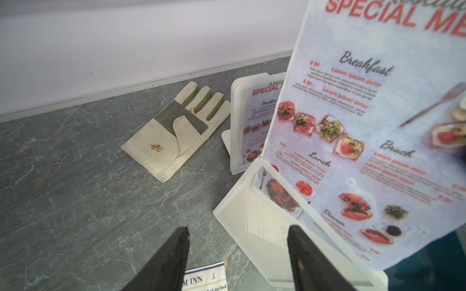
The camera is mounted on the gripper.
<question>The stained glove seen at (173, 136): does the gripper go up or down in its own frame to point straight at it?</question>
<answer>down</answer>
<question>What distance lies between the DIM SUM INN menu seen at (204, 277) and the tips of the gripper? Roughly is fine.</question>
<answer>about 0.28 metres</answer>
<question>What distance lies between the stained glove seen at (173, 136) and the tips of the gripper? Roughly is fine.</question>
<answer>about 0.34 metres</answer>
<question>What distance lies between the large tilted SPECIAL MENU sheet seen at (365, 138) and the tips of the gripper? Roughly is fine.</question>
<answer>about 0.11 metres</answer>
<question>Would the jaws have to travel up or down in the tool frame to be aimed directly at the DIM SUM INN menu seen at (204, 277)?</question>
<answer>down</answer>
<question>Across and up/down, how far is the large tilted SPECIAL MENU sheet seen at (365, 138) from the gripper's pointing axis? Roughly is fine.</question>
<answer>right: 0.10 metres and up: 0.04 metres</answer>
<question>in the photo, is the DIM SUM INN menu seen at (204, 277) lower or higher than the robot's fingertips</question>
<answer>lower</answer>
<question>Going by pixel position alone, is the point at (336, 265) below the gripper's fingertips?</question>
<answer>yes</answer>
